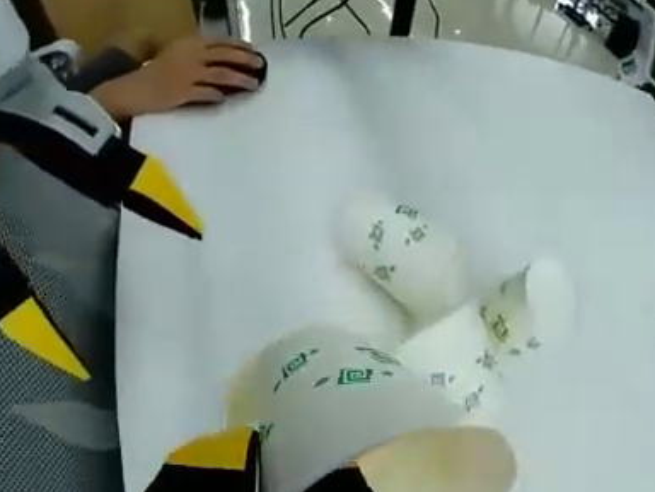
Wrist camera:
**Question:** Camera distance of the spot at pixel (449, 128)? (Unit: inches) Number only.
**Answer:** 14.8

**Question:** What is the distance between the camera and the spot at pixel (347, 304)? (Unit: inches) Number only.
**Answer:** 10.6

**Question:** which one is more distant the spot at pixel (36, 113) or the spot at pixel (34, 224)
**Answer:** spot at pixel (34, 224)

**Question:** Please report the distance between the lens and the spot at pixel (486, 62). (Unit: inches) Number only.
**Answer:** 18.3

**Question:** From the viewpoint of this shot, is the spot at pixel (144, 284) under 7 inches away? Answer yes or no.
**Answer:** no

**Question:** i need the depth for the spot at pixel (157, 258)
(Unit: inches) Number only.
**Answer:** 10.6

